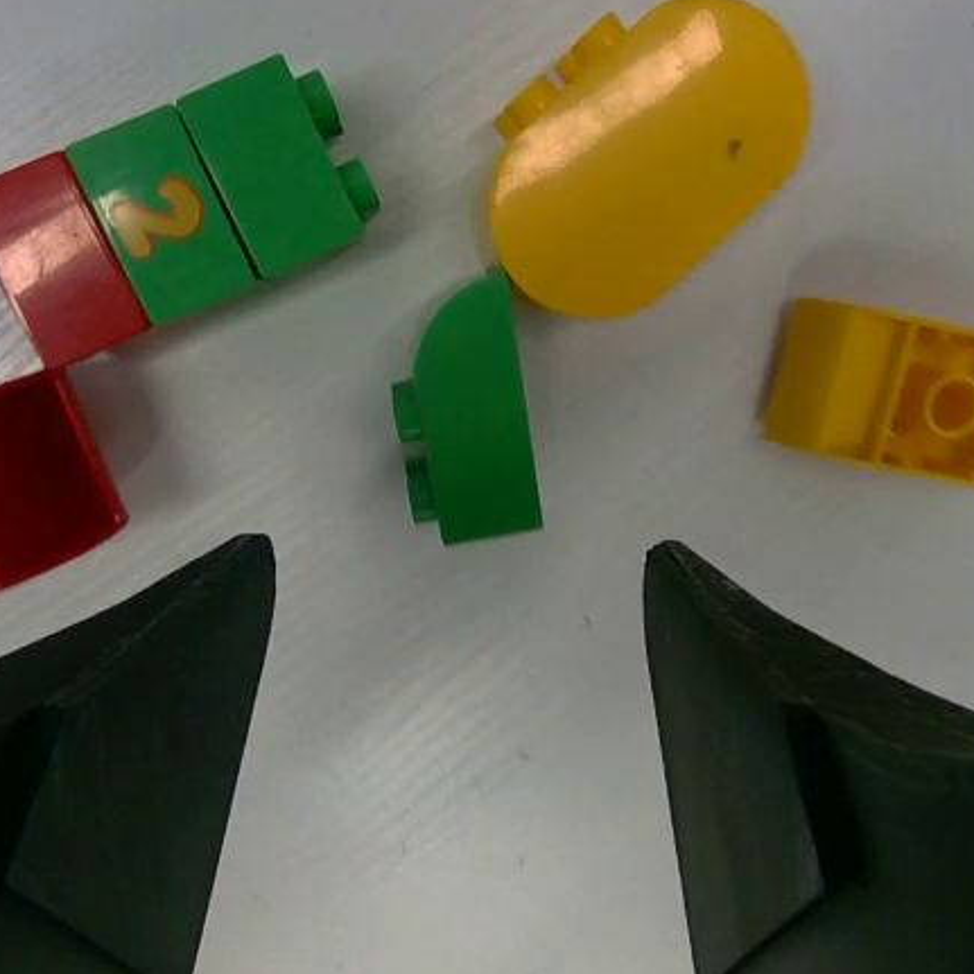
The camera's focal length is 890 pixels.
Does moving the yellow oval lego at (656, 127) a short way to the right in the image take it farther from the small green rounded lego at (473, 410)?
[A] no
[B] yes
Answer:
B
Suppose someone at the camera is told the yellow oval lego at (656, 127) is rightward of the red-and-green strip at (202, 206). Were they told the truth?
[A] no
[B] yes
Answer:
B
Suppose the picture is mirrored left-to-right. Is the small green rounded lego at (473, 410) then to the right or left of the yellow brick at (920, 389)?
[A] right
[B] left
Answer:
A
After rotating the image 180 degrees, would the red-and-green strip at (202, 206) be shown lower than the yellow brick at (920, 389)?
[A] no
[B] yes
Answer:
B
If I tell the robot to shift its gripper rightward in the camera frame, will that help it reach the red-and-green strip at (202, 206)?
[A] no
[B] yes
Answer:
A
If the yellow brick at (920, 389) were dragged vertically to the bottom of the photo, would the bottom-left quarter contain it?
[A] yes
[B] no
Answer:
B
